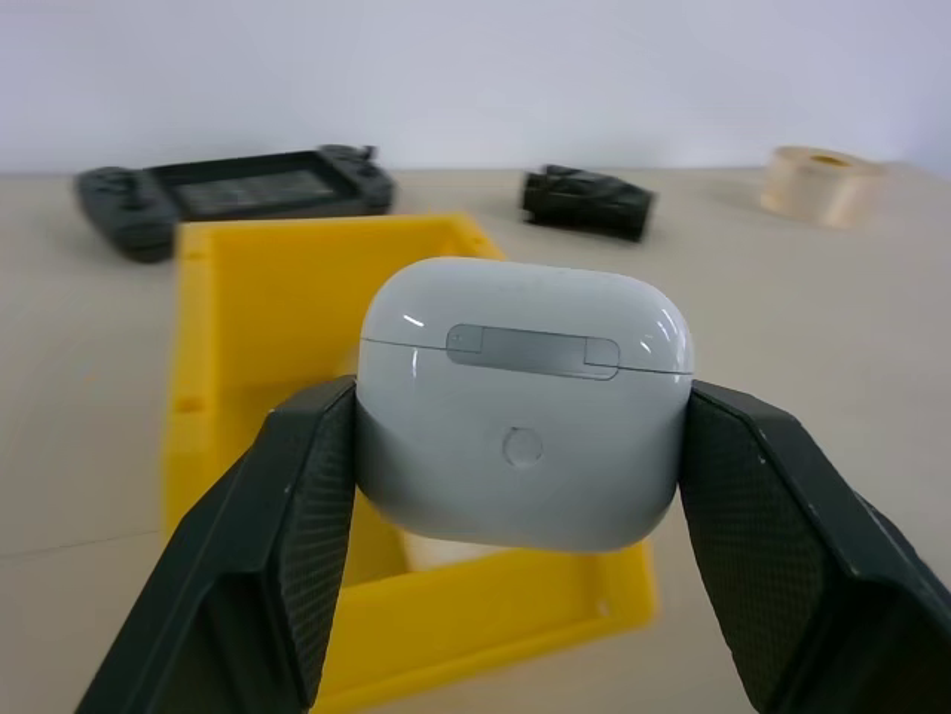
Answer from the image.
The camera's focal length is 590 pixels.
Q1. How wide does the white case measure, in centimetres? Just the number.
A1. 5.0

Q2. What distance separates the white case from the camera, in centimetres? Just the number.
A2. 8.7

